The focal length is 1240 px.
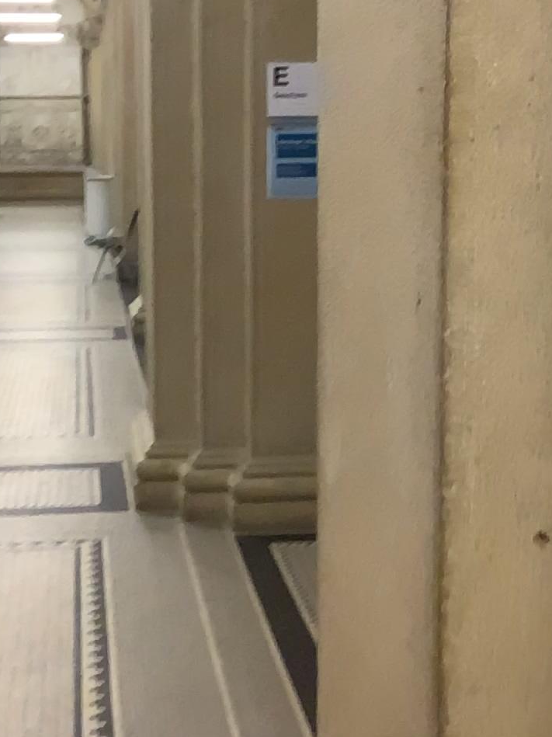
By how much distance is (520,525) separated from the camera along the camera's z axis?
1097mm

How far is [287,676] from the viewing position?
11.9 ft

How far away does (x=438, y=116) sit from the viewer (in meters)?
1.03

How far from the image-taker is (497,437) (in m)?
1.08

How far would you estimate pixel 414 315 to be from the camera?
43.1 inches

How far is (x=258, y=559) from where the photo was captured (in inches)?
180

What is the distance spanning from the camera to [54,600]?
4144mm

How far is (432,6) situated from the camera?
3.35ft

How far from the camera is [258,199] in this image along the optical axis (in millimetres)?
4788
